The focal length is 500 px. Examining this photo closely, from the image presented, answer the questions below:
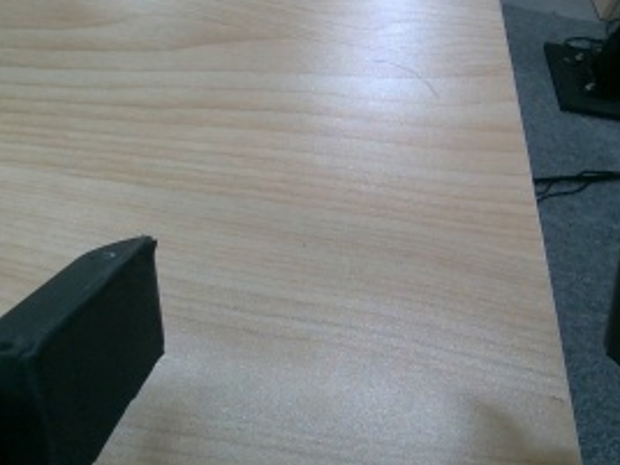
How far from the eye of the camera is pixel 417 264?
134 mm

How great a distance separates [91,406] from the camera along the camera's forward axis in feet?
0.232

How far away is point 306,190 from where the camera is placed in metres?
0.147

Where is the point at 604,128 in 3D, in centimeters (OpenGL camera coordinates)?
(74.9, 26.4, -122.2)

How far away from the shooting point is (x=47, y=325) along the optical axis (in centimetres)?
6.4

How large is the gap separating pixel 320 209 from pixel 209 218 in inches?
1.21

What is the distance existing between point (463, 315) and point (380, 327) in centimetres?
2.2

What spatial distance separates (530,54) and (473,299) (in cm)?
150.1

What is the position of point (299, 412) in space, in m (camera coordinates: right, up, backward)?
(-0.002, -0.039, -0.109)

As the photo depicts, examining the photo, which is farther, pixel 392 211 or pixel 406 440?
pixel 392 211

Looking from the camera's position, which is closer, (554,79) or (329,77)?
(329,77)

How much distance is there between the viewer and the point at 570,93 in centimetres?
125.8

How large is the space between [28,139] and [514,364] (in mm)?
147

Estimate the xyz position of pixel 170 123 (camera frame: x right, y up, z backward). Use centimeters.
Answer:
(-4.3, 3.4, -15.9)

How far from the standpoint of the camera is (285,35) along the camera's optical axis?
0.193m

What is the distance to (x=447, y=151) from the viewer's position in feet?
0.529

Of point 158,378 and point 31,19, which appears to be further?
point 31,19

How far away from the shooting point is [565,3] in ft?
5.253

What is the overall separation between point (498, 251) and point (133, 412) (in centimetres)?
10.0

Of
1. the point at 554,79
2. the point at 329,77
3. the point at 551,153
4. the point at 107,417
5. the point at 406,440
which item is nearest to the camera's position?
the point at 107,417

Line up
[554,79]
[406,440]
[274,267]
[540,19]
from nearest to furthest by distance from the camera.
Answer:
1. [406,440]
2. [274,267]
3. [554,79]
4. [540,19]

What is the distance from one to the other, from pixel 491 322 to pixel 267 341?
2.21 inches

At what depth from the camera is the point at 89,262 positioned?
8.0 centimetres
